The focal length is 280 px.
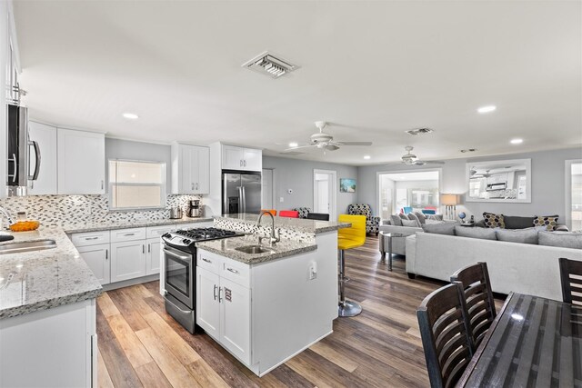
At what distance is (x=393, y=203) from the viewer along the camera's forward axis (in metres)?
10.0

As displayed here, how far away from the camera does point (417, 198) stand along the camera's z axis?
9477 mm

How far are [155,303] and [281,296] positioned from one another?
2.11 metres

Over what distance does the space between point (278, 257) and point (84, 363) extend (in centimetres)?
134

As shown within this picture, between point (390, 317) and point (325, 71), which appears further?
point (390, 317)

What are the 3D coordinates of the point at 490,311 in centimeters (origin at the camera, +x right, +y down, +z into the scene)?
(113, 67, 156)

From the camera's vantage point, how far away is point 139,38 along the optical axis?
1.66 m

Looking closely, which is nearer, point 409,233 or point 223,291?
point 223,291

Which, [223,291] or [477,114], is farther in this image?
[477,114]

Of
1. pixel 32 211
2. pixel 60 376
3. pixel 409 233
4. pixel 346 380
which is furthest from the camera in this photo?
pixel 409 233

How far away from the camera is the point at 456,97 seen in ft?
8.78

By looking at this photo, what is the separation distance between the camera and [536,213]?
616 cm

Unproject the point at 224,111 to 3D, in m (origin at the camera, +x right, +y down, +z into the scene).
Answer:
(-0.76, -0.94, 3.12)

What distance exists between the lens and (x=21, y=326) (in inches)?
45.1

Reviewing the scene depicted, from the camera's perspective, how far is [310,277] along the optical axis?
8.36 ft

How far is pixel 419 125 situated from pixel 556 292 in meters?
2.53

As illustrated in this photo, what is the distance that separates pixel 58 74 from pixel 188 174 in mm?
2885

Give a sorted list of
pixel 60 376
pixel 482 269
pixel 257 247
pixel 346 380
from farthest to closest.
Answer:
1. pixel 257 247
2. pixel 346 380
3. pixel 482 269
4. pixel 60 376

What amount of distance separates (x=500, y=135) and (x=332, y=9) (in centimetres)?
440

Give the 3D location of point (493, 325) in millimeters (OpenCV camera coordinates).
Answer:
(981, 640, 1338)

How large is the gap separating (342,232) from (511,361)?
95.2 inches

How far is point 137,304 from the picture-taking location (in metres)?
3.48

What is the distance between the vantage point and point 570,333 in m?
1.24
